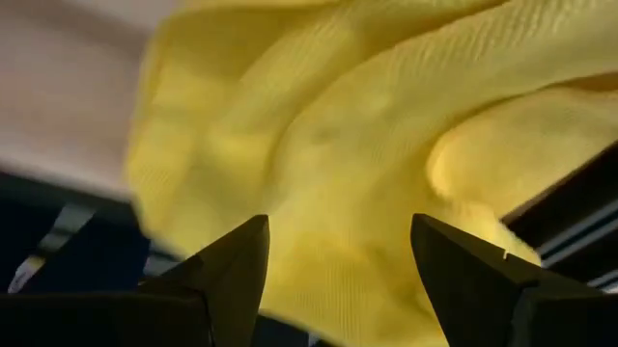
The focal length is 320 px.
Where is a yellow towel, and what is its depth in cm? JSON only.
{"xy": [387, 145], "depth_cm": 14.2}
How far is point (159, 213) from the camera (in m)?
0.155
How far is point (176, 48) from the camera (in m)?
0.116
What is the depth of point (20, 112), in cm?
13.9
